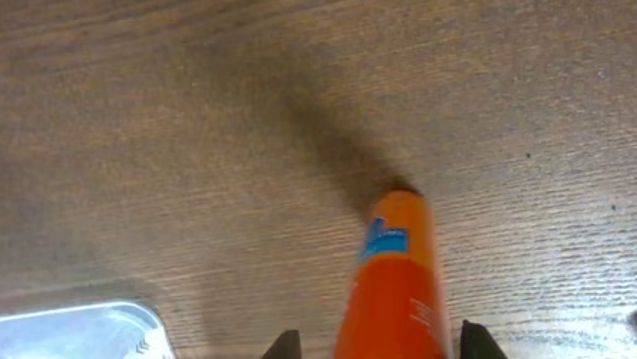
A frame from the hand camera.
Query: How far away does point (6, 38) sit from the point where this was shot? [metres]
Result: I'd estimate 0.206 metres.
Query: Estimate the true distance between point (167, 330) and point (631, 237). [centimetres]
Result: It comes to 21.8 centimetres.
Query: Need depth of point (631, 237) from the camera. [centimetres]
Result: About 18.7 centimetres from the camera.
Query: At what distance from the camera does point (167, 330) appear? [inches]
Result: It's roughly 9.2 inches from the lens.
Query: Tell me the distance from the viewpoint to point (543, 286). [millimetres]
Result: About 199 millimetres.
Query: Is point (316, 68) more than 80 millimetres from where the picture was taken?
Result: yes
